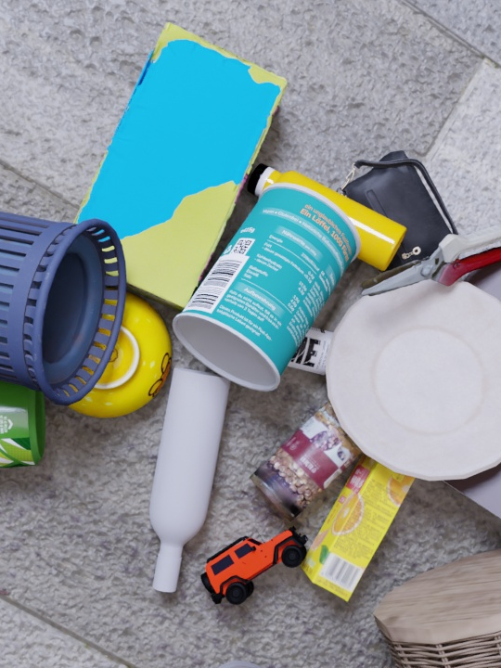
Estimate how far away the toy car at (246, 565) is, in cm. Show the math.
Edges: (211, 598), (306, 536)
Actual span ~ 10.3 cm
Span in pixels = sqrt((306 - 211)**2 + (598 - 536)**2) = 113 px
Focal length ~ 850 px
Depth = focal length * actual span / span in pixels = 850 * 10.3 / 113 = 77.5 cm
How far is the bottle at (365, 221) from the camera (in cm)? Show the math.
Edges: (251, 175), (397, 250)
Actual span ~ 14.6 cm
Span in pixels = sqrt((397 - 251)**2 + (250 - 175)**2) = 164 px
Depth = focal length * actual span / span in pixels = 850 * 14.6 / 164 = 75.7 cm
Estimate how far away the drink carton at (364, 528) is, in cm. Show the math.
Edges: (389, 469), (323, 588)
Actual span ~ 12.6 cm
Span in pixels = sqrt((389 - 323)**2 + (588 - 469)**2) = 136 px
Depth = focal length * actual span / span in pixels = 850 * 12.6 / 136 = 78.8 cm
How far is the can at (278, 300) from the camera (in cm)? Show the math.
Edges: (324, 198), (214, 372)
Actual span ~ 17.2 cm
Span in pixels = sqrt((324 - 214)**2 + (372 - 198)**2) = 206 px
Depth = focal length * actual span / span in pixels = 850 * 17.2 / 206 = 71.0 cm
